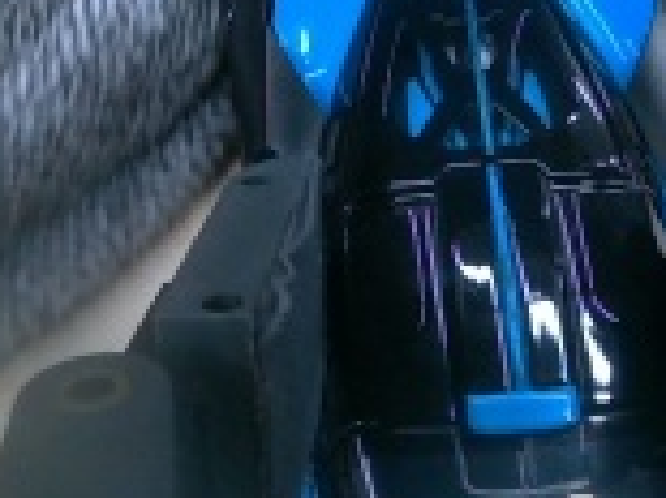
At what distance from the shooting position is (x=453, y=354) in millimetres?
88

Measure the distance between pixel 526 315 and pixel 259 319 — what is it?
29mm

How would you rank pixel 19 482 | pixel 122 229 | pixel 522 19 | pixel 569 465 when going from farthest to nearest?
pixel 122 229
pixel 522 19
pixel 569 465
pixel 19 482

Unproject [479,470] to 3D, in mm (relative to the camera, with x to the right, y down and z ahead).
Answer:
(13, 20, 85)

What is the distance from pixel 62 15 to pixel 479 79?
62 millimetres

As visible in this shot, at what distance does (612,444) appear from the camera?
0.084 meters

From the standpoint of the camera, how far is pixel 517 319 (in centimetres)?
8.8

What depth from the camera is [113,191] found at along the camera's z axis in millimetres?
140

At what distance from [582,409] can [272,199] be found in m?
0.034

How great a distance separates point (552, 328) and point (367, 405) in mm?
19

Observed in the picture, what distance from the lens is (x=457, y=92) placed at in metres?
0.099

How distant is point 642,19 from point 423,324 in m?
0.047

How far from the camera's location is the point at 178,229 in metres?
0.141

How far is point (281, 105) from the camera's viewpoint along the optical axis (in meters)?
0.106

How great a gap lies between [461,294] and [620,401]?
0.70 inches

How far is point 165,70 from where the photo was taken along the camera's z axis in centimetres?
13.4

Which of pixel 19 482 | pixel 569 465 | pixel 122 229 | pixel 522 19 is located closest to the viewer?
pixel 19 482

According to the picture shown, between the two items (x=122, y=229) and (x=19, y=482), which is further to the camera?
(x=122, y=229)

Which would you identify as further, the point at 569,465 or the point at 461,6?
the point at 461,6

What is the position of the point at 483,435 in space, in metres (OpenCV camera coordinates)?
(0.014, 0.017, 0.085)

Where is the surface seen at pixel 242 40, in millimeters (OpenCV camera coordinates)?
(-11, -26, 114)

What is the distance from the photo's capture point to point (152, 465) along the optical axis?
0.200 feet
